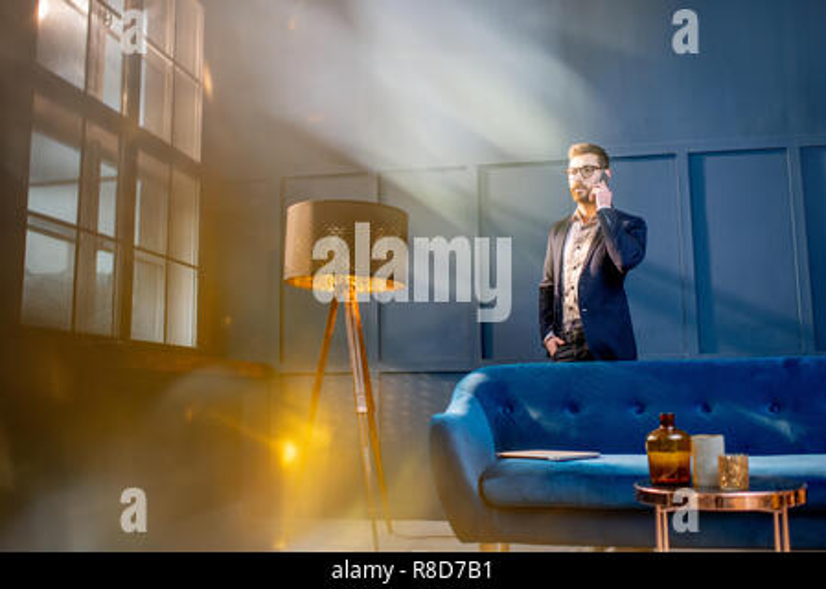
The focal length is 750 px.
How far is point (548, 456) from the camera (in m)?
2.520
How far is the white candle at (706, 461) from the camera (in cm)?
196.6
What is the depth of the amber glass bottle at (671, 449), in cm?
195.4
